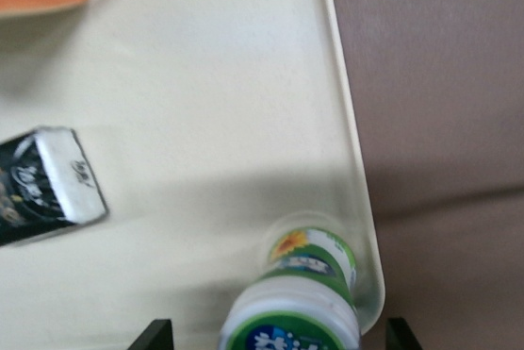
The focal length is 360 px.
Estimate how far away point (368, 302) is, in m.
0.211
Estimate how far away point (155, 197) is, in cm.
21.2
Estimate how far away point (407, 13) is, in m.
0.174
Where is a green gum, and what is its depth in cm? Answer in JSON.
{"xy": [300, 333], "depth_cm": 12.2}
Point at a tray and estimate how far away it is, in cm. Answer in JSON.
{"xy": [189, 208], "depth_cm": 21.1}
